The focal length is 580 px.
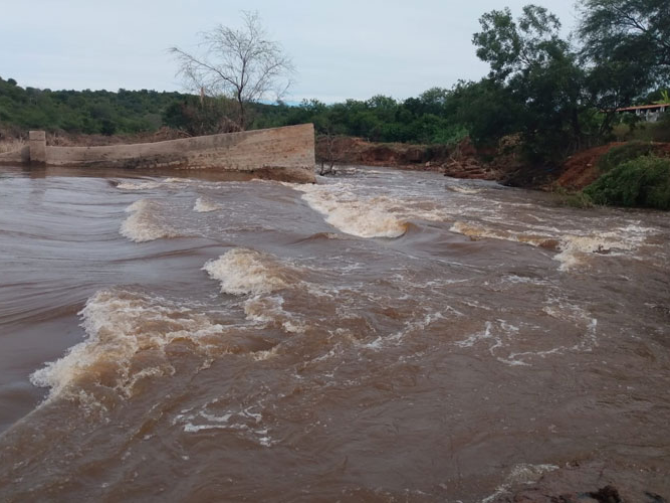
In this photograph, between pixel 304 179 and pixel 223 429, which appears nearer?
pixel 223 429

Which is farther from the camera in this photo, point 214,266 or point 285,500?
point 214,266

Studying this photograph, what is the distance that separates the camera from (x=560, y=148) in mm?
25559

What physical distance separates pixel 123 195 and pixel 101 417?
14.0m

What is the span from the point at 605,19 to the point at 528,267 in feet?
59.1

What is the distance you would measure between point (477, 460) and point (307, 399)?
1293 millimetres

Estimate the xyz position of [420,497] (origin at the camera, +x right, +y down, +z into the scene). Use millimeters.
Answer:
(463, 1331, 3116)

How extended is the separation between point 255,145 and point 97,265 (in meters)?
16.4

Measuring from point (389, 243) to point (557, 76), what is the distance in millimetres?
15757

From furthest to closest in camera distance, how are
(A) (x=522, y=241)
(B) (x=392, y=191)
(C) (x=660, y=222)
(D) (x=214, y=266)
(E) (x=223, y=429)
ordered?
(B) (x=392, y=191)
(C) (x=660, y=222)
(A) (x=522, y=241)
(D) (x=214, y=266)
(E) (x=223, y=429)

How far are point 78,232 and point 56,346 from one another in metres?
6.18

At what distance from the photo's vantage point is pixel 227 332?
541 cm

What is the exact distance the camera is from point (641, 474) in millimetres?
3225

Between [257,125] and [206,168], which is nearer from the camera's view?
[206,168]

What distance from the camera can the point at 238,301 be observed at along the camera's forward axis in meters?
6.45

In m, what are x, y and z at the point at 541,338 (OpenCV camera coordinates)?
(2.00, 0.84, 5.54)

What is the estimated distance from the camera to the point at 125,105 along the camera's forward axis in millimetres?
76758

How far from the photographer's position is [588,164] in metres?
21.5

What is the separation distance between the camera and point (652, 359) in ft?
16.7

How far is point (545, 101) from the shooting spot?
23714 mm

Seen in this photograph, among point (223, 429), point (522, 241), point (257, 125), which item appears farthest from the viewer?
point (257, 125)

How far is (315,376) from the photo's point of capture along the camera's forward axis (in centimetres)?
457

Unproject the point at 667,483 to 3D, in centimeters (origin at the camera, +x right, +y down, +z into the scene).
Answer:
(182, 127, 314)
